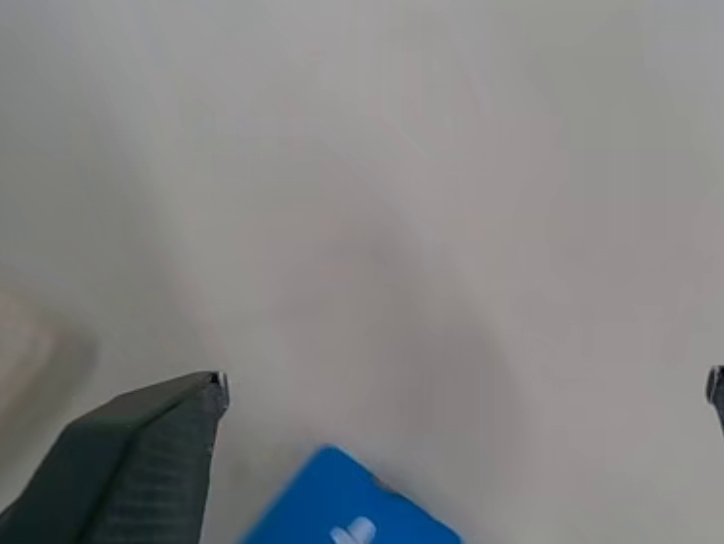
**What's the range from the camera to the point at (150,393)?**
97 millimeters

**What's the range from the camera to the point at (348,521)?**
144 millimeters

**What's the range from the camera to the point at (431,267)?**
187 millimeters

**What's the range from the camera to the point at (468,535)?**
151 millimeters

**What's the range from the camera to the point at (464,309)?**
180 millimeters

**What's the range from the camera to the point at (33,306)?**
175 millimeters

